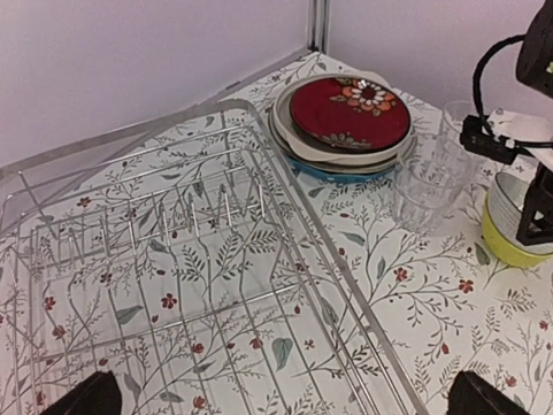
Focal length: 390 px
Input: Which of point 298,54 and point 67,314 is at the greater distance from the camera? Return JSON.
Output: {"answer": "point 298,54"}
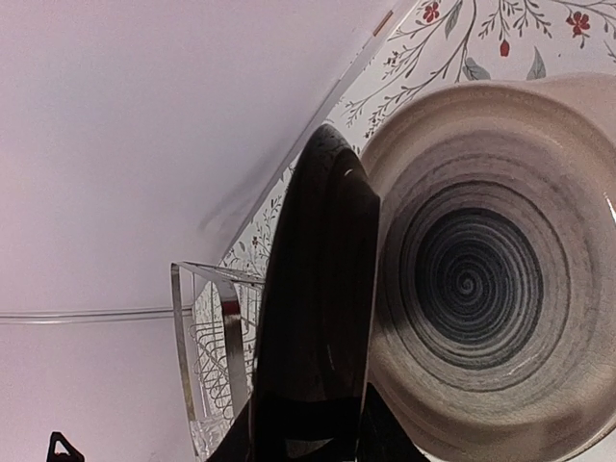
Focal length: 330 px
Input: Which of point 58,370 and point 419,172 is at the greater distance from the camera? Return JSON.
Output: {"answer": "point 58,370"}
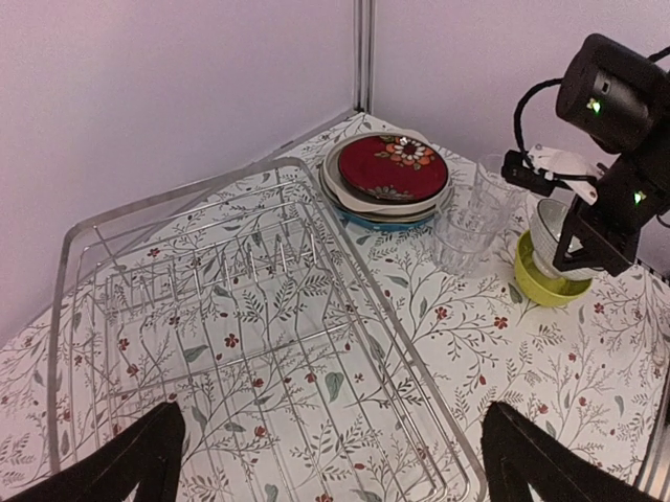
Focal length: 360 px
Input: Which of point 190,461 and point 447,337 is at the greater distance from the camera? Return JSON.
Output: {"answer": "point 447,337"}
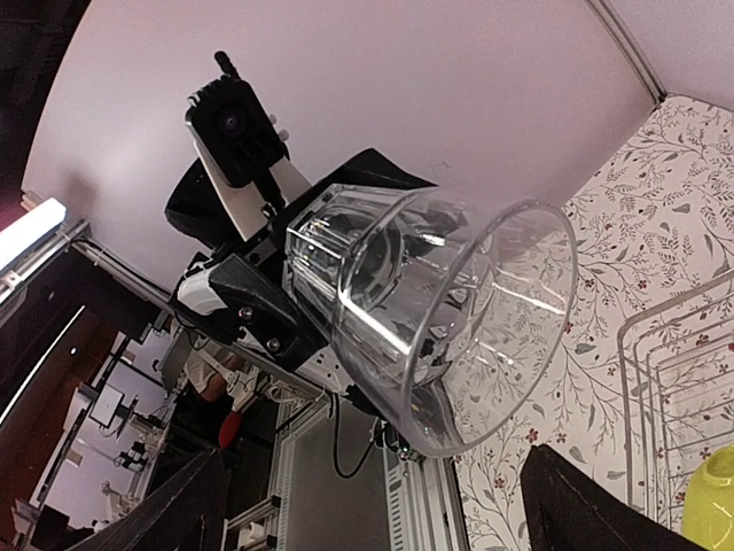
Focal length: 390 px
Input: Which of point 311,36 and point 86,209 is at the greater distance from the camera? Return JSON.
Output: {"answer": "point 86,209"}
